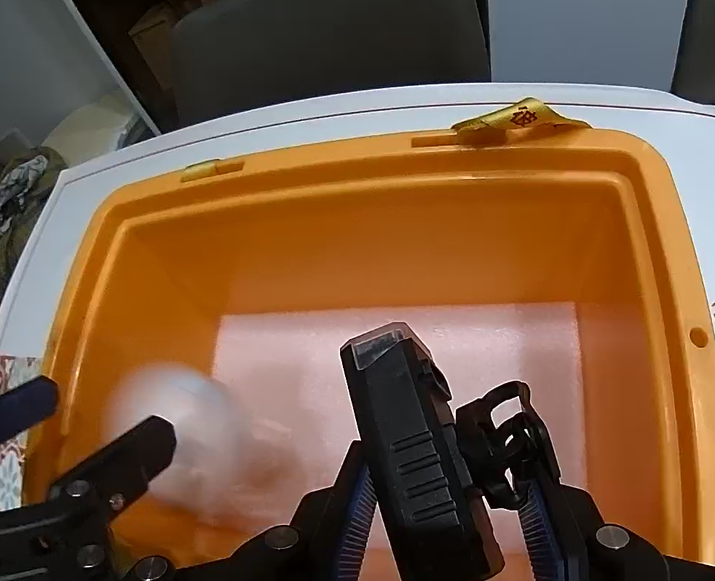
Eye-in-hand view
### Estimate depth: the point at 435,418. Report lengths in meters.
About 0.103 m.

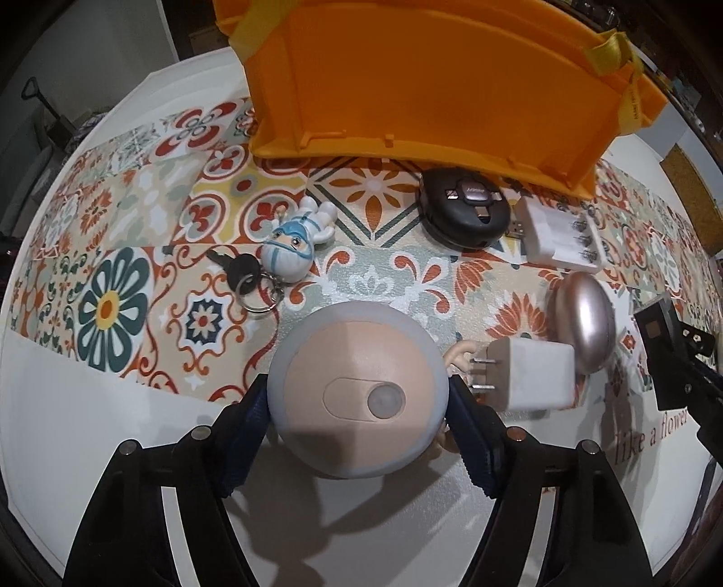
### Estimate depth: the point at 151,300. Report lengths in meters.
About 0.141 m.

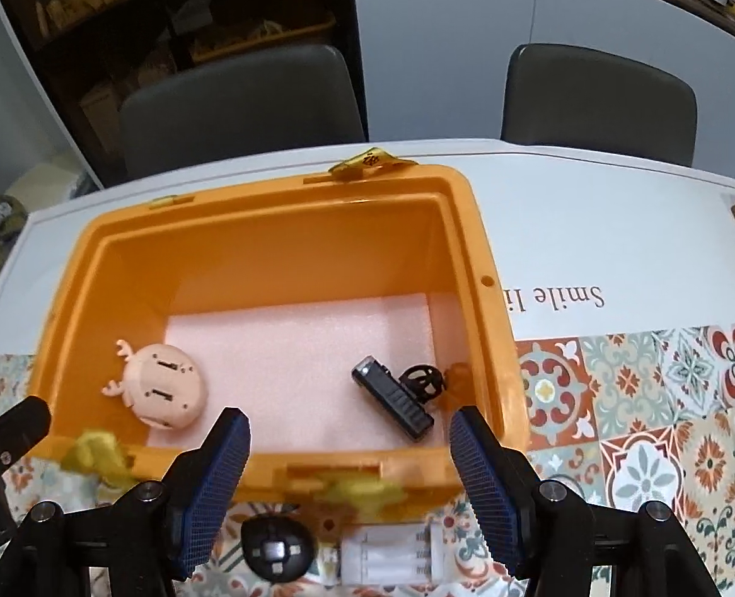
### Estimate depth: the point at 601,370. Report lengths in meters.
About 0.310 m.

